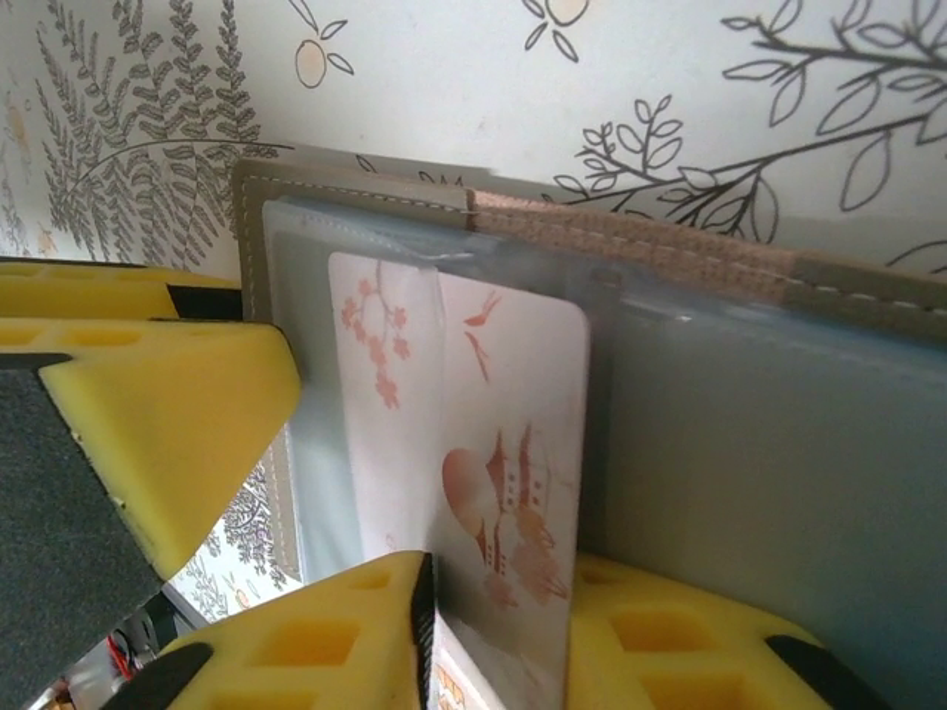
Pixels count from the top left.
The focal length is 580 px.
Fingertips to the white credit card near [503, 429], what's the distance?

Roughly 36 millimetres.

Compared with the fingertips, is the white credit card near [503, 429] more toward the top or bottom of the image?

Top.

